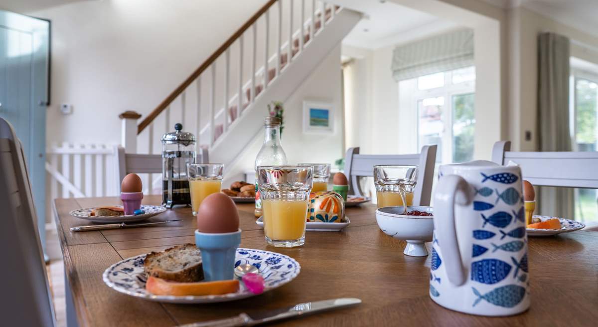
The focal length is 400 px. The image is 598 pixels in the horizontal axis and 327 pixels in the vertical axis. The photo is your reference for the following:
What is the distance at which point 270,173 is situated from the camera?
801 mm

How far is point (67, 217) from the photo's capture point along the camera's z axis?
117cm

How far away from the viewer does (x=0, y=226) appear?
56 cm

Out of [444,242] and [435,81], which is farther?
[435,81]

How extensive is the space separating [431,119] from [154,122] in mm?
3738

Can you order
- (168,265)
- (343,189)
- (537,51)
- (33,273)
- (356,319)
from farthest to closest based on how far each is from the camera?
(537,51)
(343,189)
(33,273)
(168,265)
(356,319)

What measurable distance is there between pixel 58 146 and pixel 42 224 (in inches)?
31.9

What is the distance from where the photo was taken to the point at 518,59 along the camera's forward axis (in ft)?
14.0

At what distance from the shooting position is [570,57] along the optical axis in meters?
5.05

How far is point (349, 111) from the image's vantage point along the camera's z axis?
21.5 ft

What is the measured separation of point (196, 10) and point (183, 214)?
4192 mm

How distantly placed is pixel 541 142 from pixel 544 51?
0.98 meters

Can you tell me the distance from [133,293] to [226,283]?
10 centimetres

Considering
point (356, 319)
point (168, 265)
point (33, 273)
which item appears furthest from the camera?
point (33, 273)

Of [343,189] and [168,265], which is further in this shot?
[343,189]

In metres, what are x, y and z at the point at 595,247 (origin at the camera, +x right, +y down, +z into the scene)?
(0.58, 0.16, 0.79)

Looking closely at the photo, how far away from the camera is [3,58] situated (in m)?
3.31

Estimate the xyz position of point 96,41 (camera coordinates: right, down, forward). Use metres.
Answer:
(-2.11, -1.27, 4.22)

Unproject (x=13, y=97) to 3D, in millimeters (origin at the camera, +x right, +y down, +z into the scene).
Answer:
(-2413, -555, 3416)

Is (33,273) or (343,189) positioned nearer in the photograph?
(33,273)

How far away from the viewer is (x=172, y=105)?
14.9 ft

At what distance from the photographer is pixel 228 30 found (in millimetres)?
5066

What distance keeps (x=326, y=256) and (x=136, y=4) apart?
15.2ft
